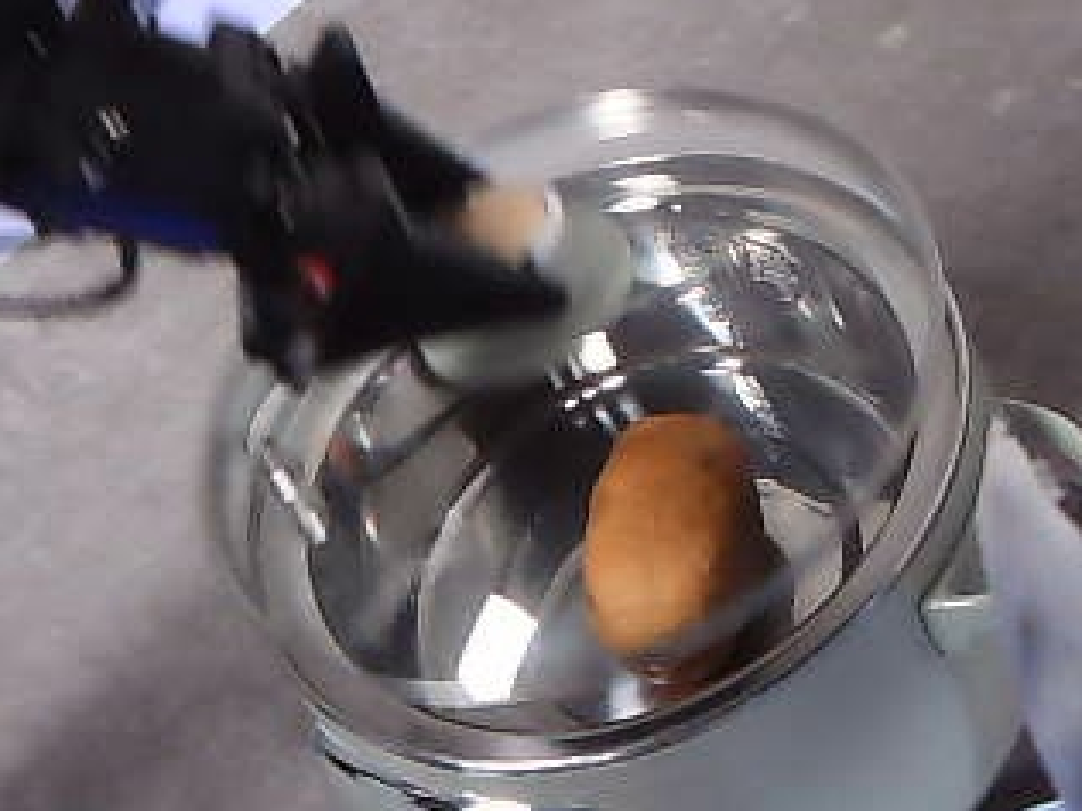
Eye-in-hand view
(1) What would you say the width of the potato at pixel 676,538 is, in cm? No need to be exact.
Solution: Something like 6 cm.
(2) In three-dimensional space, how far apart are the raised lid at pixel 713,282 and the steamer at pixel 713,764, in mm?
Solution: Somewhere around 194 mm.
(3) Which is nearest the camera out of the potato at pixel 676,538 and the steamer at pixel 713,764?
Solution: The steamer, I think.
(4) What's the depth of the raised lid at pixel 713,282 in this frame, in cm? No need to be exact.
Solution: Roughly 55 cm from the viewpoint.
